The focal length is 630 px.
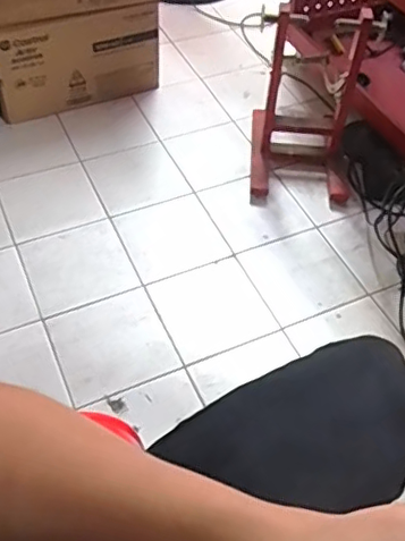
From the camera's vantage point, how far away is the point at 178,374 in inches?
45.67

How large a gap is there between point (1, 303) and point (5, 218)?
0.736 ft

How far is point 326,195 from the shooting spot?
1.477 metres

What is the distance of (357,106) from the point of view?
1590 mm

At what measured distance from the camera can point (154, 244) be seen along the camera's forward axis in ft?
4.506

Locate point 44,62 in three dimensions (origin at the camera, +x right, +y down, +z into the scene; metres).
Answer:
(-0.382, -0.503, 1.520)

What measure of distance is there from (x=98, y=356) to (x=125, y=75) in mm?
845

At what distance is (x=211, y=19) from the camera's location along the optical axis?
2.054 meters

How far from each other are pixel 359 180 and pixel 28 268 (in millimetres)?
813

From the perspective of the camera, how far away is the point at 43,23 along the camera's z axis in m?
1.465

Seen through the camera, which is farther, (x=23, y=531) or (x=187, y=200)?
(x=187, y=200)

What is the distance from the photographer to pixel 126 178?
1501 millimetres

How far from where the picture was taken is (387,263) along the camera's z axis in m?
1.330

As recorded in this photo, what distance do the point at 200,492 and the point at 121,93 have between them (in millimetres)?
1610

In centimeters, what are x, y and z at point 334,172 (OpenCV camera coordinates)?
(32.1, -23.8, 152.9)

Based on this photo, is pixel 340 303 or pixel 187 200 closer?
pixel 340 303

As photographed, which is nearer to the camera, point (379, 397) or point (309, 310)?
point (379, 397)

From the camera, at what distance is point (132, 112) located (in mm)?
1661

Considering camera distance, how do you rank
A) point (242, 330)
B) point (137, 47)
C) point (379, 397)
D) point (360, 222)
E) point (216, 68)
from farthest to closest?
point (216, 68) → point (137, 47) → point (360, 222) → point (242, 330) → point (379, 397)

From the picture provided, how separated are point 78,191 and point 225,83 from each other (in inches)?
23.32

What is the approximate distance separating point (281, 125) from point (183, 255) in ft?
1.330

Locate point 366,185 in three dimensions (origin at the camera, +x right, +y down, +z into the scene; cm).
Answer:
(40.9, -21.2, 155.8)

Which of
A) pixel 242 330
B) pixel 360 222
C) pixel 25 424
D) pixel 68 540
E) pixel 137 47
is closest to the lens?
pixel 68 540
